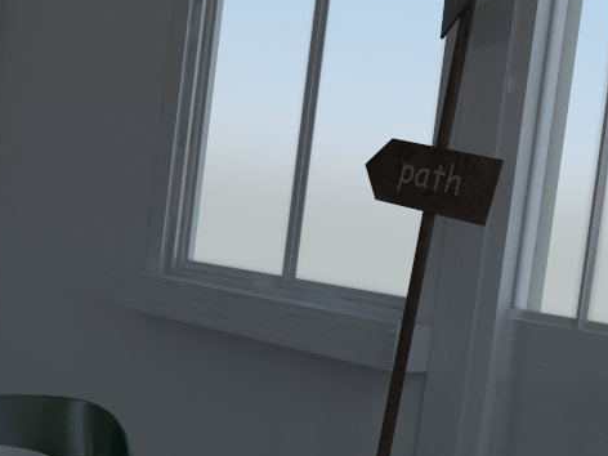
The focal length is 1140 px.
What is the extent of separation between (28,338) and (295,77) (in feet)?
6.11

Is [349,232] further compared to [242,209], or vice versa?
[242,209]

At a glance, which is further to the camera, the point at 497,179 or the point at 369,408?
the point at 369,408

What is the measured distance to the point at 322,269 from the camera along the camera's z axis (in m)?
3.73

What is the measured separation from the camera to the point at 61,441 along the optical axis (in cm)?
269

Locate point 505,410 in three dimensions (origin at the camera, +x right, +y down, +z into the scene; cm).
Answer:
(55, 50, 310)

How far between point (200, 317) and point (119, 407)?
82 cm

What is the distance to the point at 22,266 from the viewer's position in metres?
5.08

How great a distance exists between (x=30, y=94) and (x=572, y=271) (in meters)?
2.97

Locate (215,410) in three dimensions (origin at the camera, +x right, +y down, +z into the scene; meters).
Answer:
(-0.31, 0.64, 3.98)

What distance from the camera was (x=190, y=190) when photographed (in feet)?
14.1

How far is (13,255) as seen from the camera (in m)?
5.15

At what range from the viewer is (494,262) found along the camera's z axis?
3127mm

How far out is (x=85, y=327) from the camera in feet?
15.3

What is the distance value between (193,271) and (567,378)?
5.53 ft

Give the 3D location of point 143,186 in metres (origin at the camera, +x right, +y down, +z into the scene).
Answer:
(-0.61, -0.16, 4.43)

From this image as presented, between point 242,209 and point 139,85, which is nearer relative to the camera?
point 242,209

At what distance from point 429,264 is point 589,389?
62 centimetres

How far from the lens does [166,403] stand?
13.8 ft

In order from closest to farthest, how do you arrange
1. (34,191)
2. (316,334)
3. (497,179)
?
(497,179) < (316,334) < (34,191)

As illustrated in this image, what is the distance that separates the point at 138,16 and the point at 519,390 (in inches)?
91.1

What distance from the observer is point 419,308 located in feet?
10.8

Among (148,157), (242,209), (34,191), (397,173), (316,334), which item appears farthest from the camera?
(34,191)
